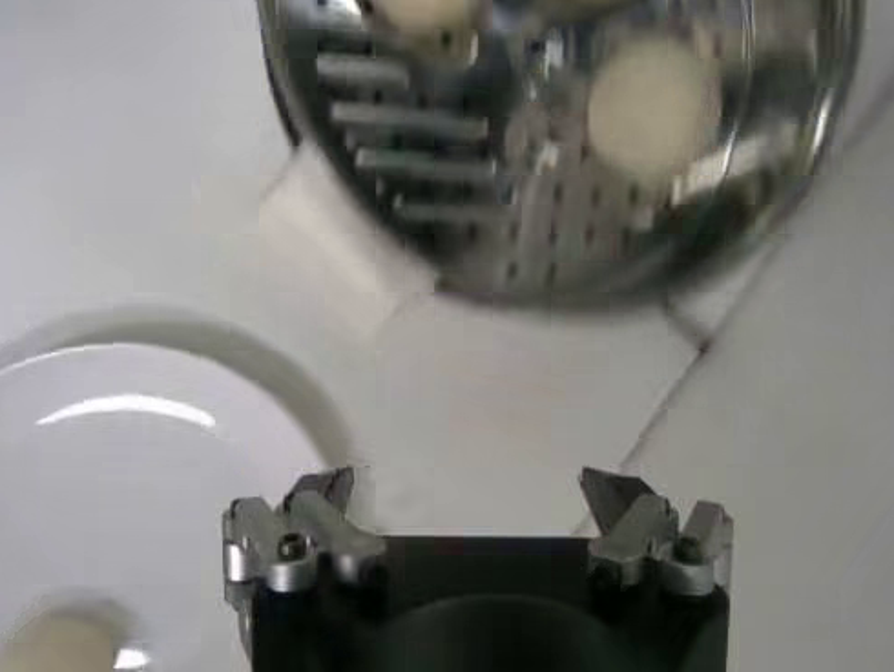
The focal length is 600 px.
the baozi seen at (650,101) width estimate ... 7.2 centimeters
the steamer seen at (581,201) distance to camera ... 35.3 centimeters
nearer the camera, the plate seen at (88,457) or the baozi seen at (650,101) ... the baozi
